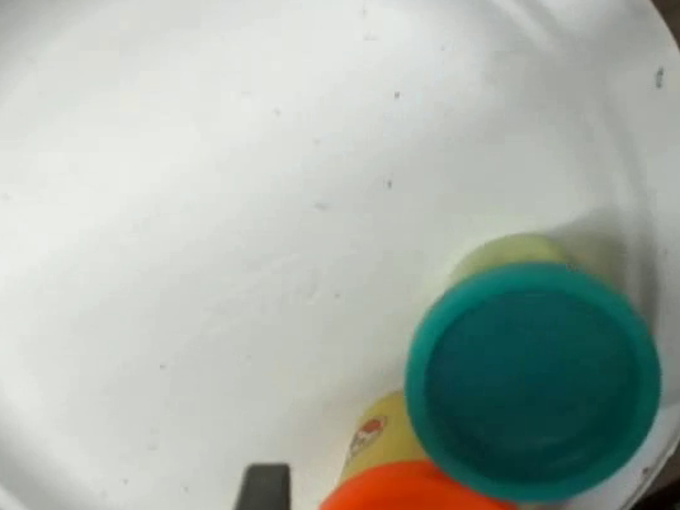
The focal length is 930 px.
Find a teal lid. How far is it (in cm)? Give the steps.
Position in the image: (534, 369)
Edge pixels: (405, 381), (659, 381)
Apparent size = 659 - 405 = 254 px
Actual size ≈ 4.9 cm
Depth = focal length × actual size / apparent size = 930 × 4.9 / 254 = 17.9 cm
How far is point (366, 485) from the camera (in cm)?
19.9
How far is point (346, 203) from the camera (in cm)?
22.5
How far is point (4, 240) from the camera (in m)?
0.231
